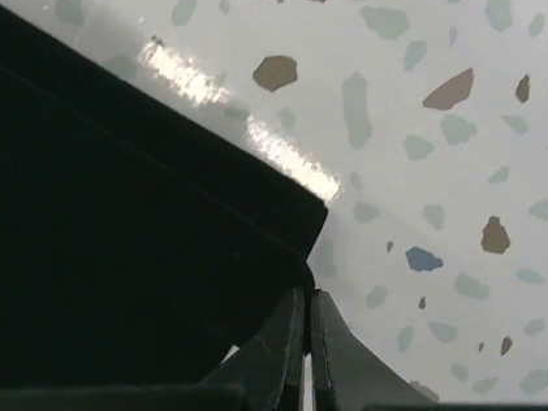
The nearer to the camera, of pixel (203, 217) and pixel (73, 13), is pixel (203, 217).
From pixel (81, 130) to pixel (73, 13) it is 5 cm.
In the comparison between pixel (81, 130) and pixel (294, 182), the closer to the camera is pixel (81, 130).
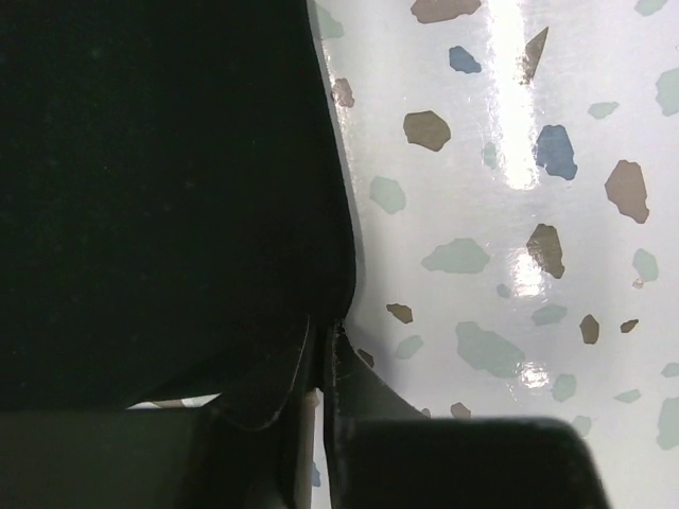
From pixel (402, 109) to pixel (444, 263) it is 5 cm.
